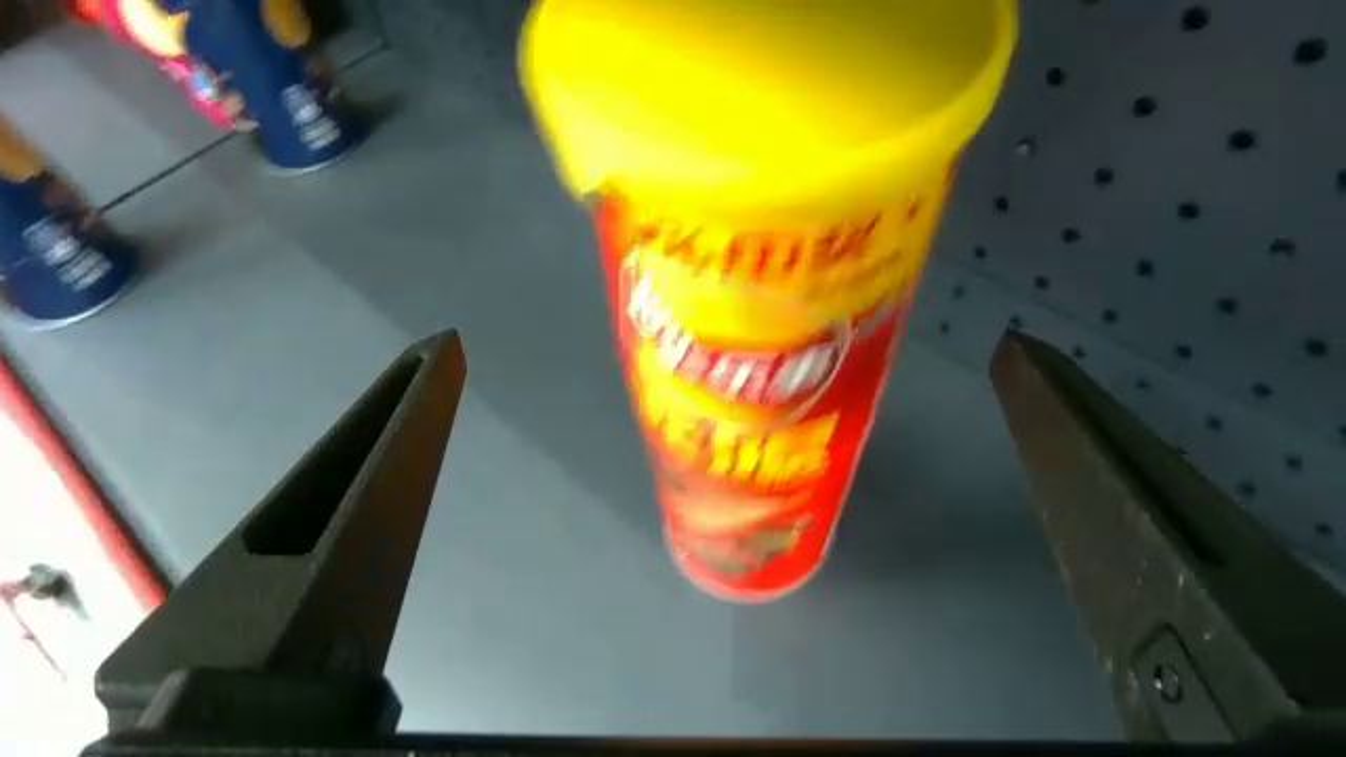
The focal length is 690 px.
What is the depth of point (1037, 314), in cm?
26.9
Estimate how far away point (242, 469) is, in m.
0.303
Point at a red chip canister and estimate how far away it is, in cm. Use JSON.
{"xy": [760, 123], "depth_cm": 9.2}
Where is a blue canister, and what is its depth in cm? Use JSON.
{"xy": [245, 34], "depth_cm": 33.8}
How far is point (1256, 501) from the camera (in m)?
0.256
